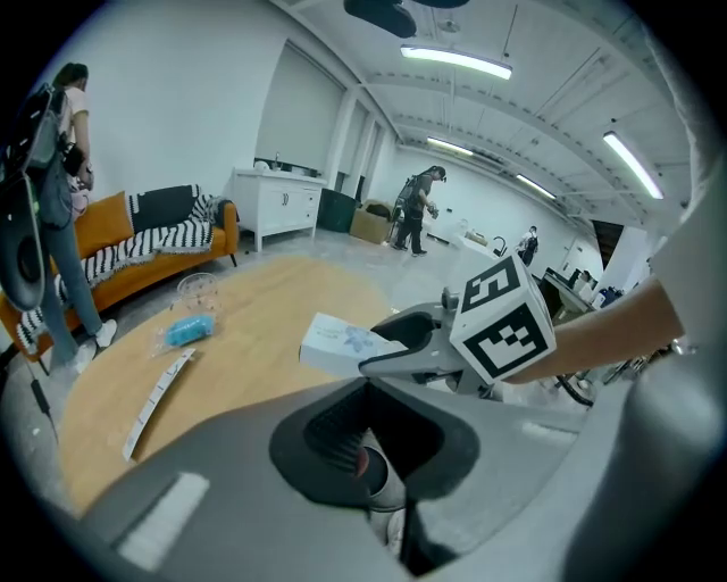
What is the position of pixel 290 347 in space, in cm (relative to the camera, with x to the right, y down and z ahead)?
(-16.2, 11.0, 33.8)

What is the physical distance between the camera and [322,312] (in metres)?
0.457

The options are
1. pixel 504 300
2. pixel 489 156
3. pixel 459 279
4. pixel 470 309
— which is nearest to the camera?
pixel 504 300

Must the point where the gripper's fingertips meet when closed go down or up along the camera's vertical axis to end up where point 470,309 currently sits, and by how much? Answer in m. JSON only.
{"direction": "up", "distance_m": 0.042}

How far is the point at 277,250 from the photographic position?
170.9 cm

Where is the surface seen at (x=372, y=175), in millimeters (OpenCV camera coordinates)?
(121, -3067, 3903)

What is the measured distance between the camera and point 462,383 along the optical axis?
0.493 feet

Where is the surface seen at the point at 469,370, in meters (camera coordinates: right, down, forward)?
(0.096, 0.071, 0.141)

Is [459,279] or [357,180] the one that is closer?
[459,279]

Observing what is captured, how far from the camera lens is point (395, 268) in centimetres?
208.7

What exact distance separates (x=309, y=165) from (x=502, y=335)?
317.7 centimetres

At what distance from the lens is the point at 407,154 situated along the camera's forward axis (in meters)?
4.206

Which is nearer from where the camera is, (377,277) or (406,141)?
(377,277)

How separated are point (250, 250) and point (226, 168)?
87.0cm

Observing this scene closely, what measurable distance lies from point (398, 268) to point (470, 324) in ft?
6.715

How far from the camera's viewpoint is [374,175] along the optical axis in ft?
12.886

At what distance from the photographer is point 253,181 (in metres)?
1.218

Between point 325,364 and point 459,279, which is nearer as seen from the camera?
point 325,364

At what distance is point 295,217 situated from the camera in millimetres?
1828

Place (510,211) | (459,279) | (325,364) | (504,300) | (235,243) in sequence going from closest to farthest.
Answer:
(504,300), (325,364), (235,243), (459,279), (510,211)

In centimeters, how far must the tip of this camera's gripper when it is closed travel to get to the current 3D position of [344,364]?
9.5

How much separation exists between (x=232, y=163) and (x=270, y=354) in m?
2.011

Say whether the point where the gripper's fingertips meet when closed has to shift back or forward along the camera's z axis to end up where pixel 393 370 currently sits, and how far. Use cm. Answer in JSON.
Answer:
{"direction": "forward", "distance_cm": 5.9}

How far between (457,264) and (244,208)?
241.6 cm

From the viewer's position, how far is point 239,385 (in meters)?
0.237

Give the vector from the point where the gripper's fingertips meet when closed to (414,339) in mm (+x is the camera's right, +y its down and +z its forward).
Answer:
(58, 9, 126)

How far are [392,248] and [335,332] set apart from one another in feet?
9.070
